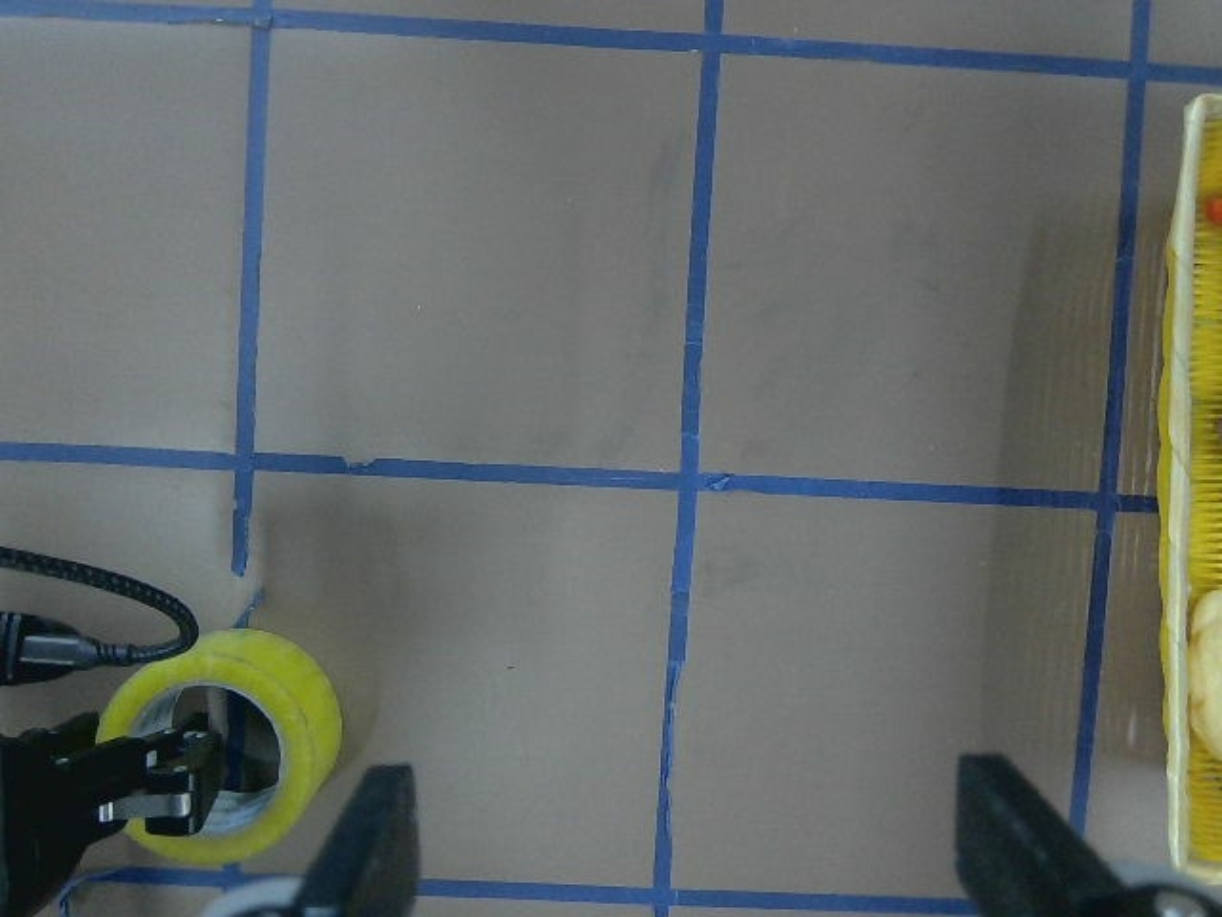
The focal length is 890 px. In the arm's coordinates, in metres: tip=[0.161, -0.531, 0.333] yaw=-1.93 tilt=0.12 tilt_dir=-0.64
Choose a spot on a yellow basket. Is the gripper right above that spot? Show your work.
Yellow basket: pixel (1194, 849)
Where the gripper would land: (624, 569)
Gap right in the picture ~ 0.281 m
Gap up in the picture ~ -0.142 m
Picture right, in the arm's axes = (cos(yaw), sin(yaw)) = (cos(-1.93), sin(-1.93)) = (-0.352, -0.936)
Picture up, in the arm's axes = (-sin(yaw), cos(yaw)) = (0.936, -0.352)
Move = gap right * picture right + gap up * picture up = 0.281 * (-0.352, -0.936) + (-0.142) * (0.936, -0.352) = (-0.232, -0.213) m
Target = tip + move = (0.161, -0.531) + (-0.232, -0.213) = (-0.071, -0.744) m
Length of the move = sqrt((-0.232)**2 + (-0.213)**2) = 0.315 m
Lined up (within 0.02 m)? 0.315 >= 0.02, so no
